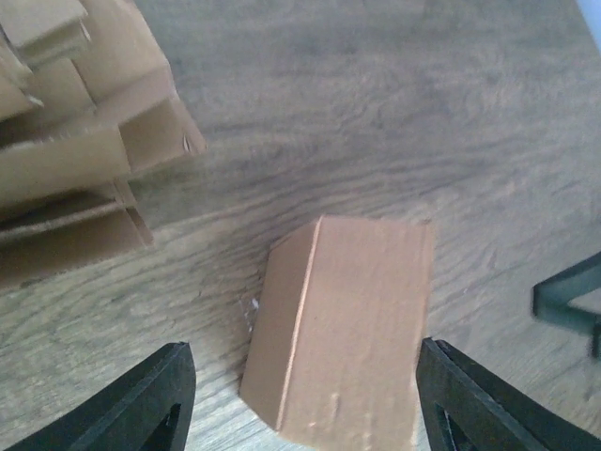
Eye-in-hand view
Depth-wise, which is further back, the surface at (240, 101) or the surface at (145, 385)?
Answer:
The surface at (240, 101)
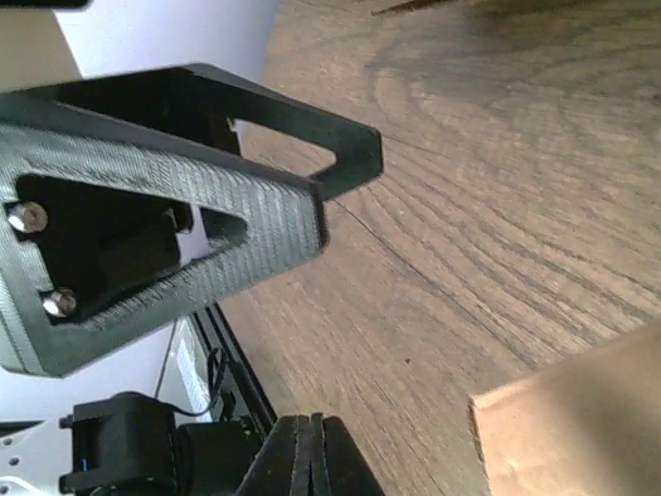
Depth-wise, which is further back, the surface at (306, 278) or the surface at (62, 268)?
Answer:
The surface at (306, 278)
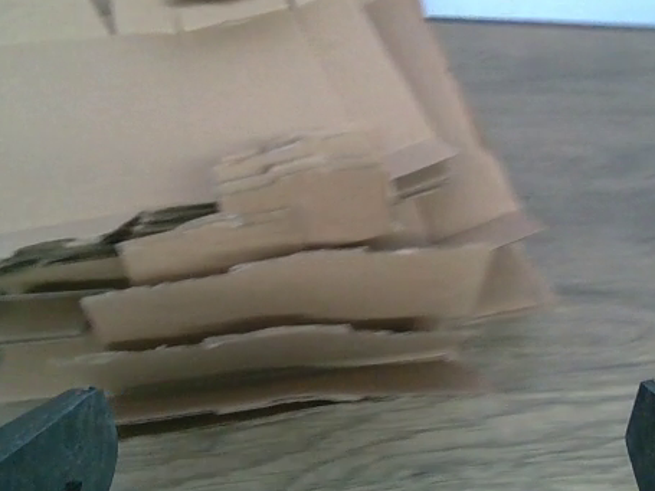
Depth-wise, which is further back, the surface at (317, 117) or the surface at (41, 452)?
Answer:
The surface at (317, 117)
